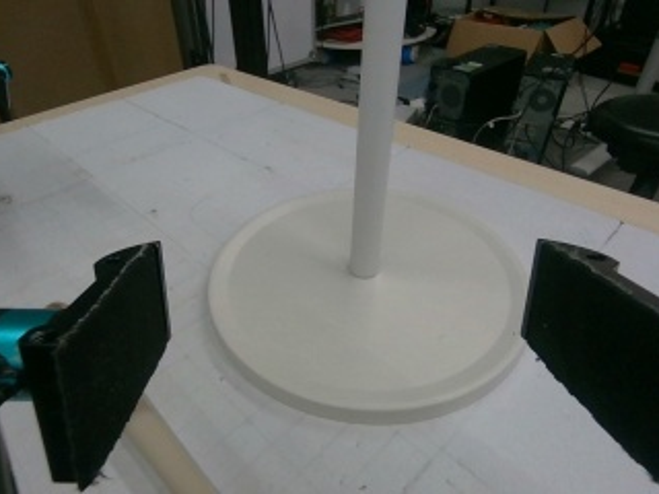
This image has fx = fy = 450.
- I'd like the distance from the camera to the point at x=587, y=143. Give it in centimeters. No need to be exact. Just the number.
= 191
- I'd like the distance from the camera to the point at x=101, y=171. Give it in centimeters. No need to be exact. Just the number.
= 44
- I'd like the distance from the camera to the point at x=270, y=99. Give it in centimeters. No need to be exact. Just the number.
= 59
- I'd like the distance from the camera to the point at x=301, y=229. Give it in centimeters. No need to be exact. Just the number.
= 34
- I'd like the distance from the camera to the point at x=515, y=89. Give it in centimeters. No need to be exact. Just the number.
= 179
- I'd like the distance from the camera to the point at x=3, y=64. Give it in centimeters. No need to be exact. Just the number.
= 30
